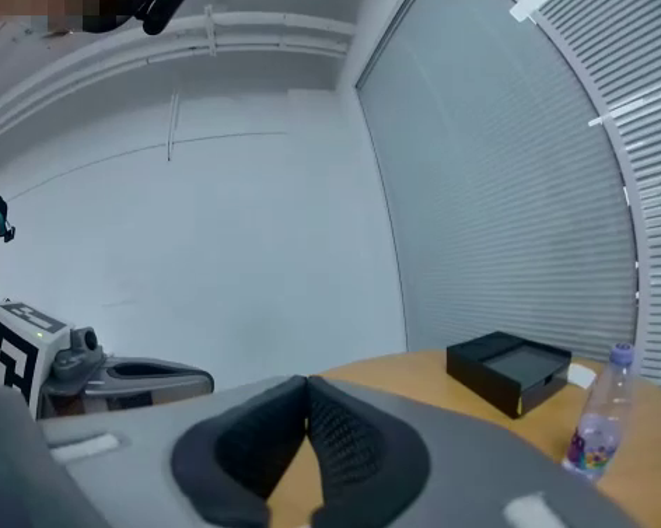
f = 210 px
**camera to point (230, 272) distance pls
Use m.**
approximately 1.209m

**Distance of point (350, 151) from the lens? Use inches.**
approximately 60.7in

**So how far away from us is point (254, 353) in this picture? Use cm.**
approximately 119.5cm

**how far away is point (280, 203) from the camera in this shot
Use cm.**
approximately 134.9cm

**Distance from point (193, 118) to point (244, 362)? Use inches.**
approximately 71.4in

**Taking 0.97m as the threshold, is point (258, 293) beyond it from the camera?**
yes

